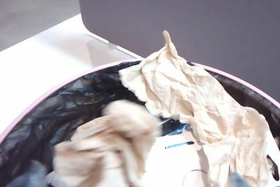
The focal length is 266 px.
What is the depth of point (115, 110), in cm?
16.5
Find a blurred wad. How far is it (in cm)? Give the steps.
Position in the image: (108, 156)
Edge pixels: (53, 155), (148, 155)
Span in pixels = 148 - 53 = 95 px
Actual span ≈ 5.6 cm
Depth = focal length * actual span / span in pixels = 266 * 5.6 / 95 = 15.7 cm
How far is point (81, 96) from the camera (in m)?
0.241
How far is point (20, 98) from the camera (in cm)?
57.3
